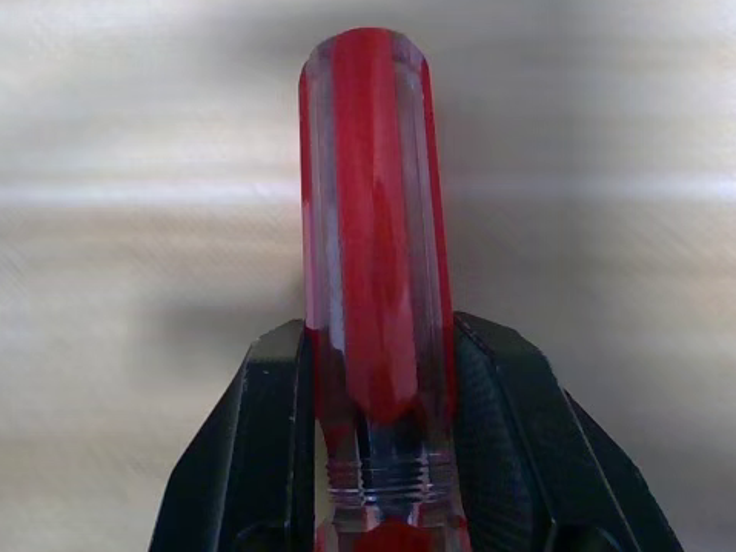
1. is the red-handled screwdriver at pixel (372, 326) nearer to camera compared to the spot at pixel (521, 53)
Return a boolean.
true
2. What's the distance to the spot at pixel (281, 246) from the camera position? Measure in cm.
~11.8 cm
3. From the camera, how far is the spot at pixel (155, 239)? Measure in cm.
~11.8 cm
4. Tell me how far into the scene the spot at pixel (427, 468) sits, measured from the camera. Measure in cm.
~8.5 cm
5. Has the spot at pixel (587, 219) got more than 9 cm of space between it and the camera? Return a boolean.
true
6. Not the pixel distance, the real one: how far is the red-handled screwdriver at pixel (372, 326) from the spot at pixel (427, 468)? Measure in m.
~0.021 m
